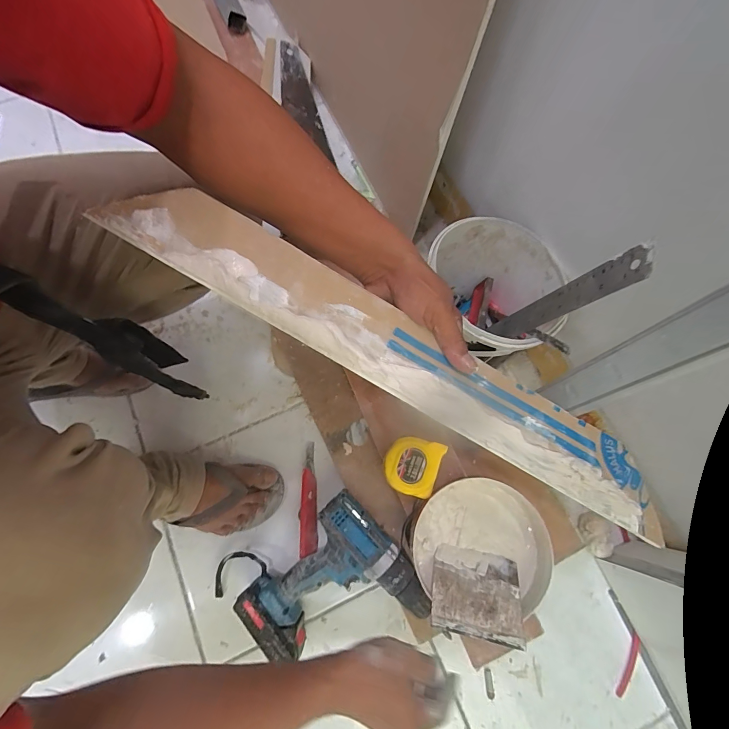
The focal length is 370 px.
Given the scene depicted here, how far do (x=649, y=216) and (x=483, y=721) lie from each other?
69.4 cm

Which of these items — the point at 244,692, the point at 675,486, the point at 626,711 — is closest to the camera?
the point at 244,692

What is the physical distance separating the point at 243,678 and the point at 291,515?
0.246 m

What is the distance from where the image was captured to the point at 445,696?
0.382m

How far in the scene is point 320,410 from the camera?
0.600 metres

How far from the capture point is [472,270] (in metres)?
0.587

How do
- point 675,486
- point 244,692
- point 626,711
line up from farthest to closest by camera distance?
point 626,711
point 675,486
point 244,692

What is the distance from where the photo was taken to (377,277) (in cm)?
35.8

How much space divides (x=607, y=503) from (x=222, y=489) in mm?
479

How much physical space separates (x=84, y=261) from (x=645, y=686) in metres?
0.869

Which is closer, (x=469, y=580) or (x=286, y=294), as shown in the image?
(x=286, y=294)

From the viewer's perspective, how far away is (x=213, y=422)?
2.036ft

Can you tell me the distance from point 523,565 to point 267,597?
0.342 m

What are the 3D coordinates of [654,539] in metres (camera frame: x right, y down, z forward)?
(0.270, 0.163, 0.348)

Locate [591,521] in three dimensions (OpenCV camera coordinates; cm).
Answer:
(33.1, 22.9, 54.5)

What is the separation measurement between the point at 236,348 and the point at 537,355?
50.8cm

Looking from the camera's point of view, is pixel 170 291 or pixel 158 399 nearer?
pixel 170 291

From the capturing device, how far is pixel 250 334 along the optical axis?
26.59 inches

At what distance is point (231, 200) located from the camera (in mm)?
348

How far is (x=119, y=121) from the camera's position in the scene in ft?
0.867

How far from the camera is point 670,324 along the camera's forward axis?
252 millimetres

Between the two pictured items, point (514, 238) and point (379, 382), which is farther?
point (514, 238)

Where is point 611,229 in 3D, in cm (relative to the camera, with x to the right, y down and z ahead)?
(33.4, -18.2, 50.5)
